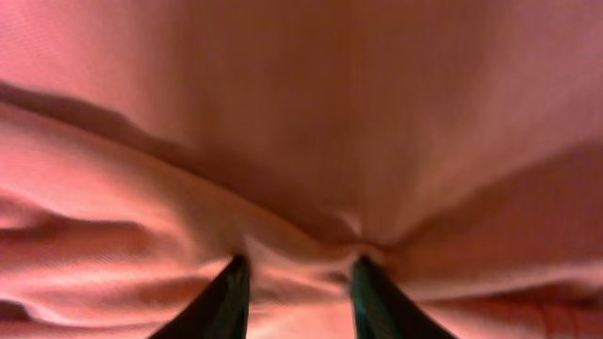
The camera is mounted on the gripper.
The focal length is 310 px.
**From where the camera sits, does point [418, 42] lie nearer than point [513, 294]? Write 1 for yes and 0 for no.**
1

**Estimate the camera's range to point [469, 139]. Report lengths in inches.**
3.1 inches.

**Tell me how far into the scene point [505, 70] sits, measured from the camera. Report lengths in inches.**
2.8 inches.

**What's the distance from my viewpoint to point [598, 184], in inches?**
3.2 inches.

